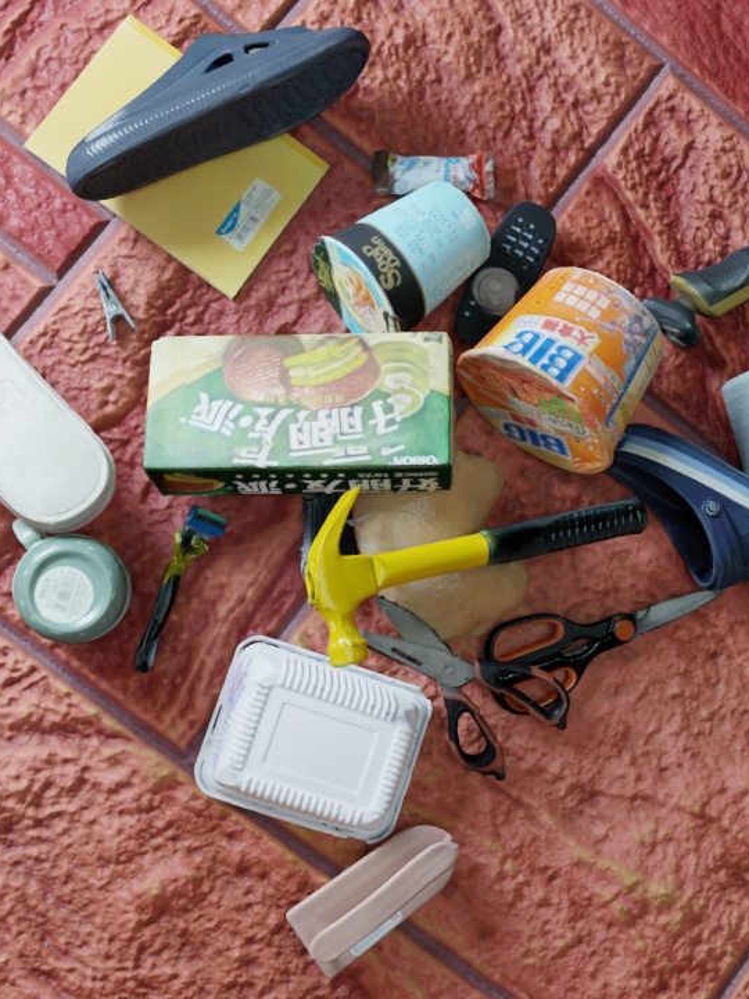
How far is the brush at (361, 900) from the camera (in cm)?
102.7
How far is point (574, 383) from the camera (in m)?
0.99
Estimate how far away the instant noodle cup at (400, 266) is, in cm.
104.5
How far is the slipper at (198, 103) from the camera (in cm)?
100.6
